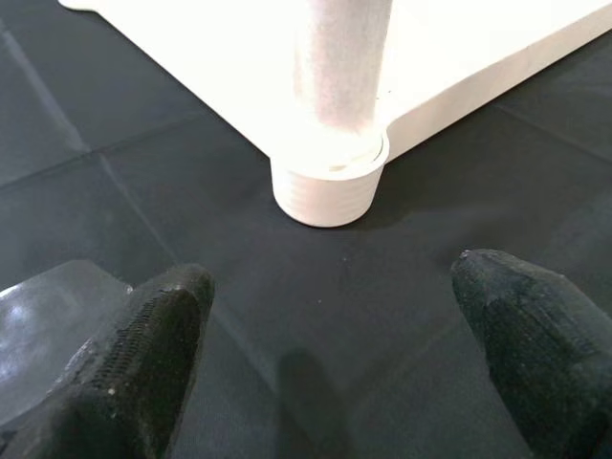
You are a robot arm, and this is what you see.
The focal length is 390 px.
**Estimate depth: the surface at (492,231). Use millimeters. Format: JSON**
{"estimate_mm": 201}

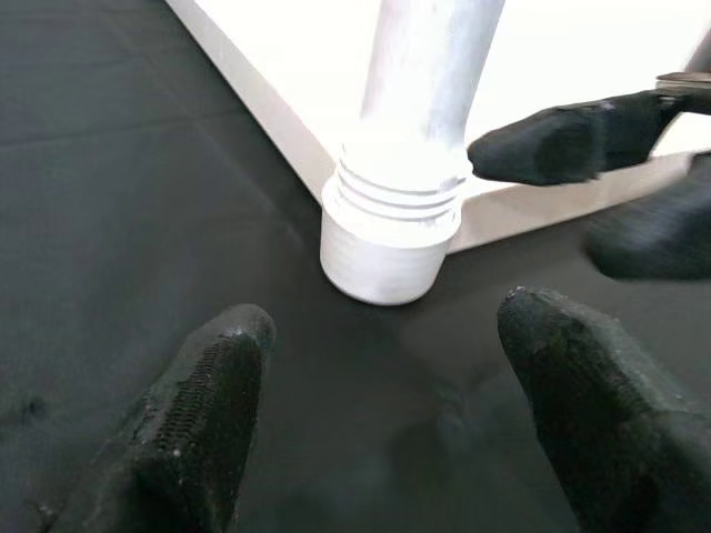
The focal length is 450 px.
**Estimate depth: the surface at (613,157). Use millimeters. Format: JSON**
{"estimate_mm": 161}

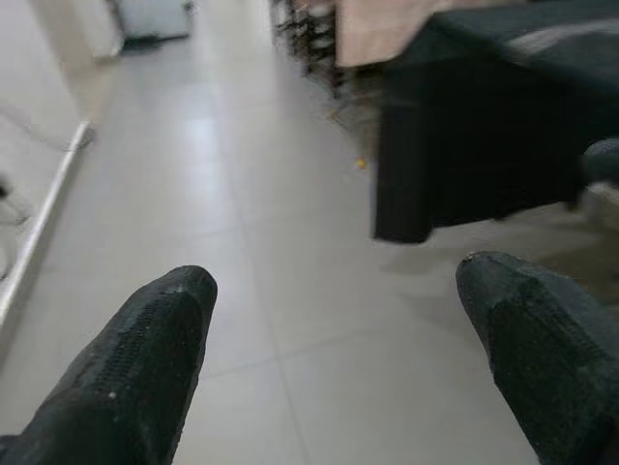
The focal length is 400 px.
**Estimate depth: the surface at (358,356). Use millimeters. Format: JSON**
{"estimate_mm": 922}

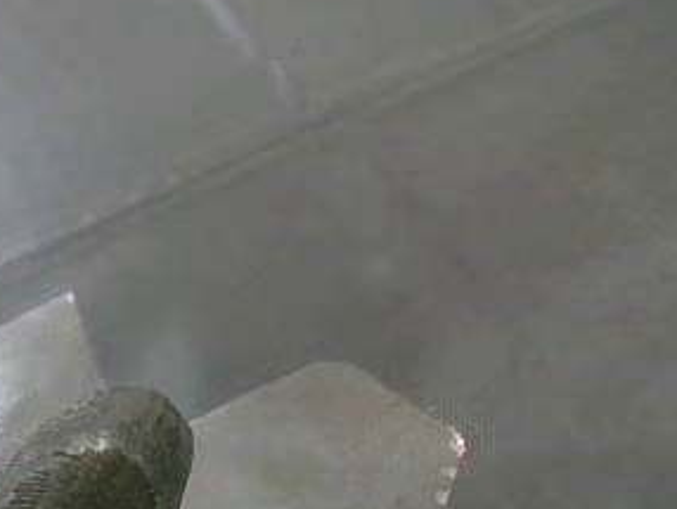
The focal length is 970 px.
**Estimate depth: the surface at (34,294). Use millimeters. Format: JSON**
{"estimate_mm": 269}

